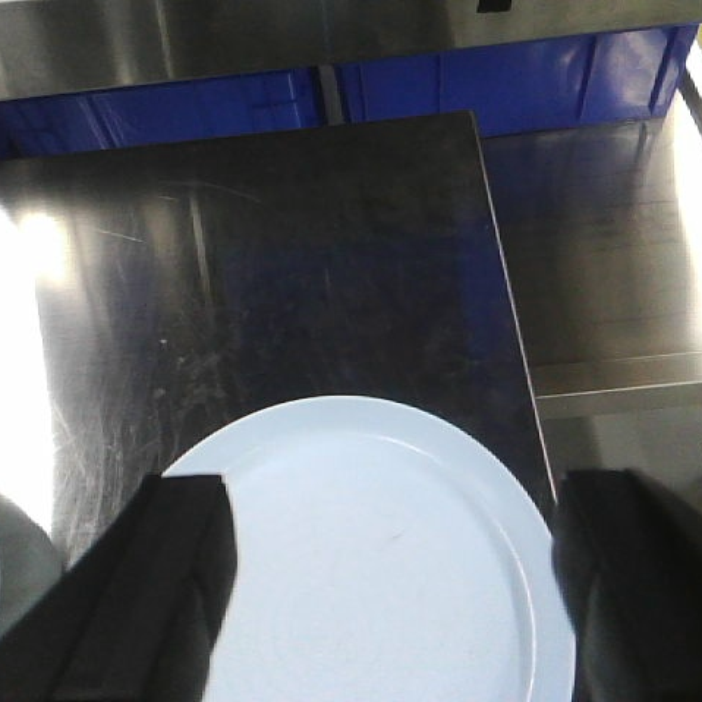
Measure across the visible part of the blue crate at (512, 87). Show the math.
Physical size ≈ 43.2 cm
Opposite edges: (344, 107), (680, 69)
Apparent size = sqrt((680 - 344)^2 + (107 - 69)^2) = 338 px
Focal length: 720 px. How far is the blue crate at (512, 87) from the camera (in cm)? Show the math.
Distance = focal length * physical size / apparent size = 720 * 43.2 / 338 = 92.0 cm
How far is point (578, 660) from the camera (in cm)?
26.7
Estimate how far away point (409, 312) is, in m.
0.376
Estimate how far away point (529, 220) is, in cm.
94.5
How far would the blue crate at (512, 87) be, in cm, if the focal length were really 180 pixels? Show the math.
Distance = focal length * physical size / apparent size = 180 * 43.2 / 338 = 23.0 cm
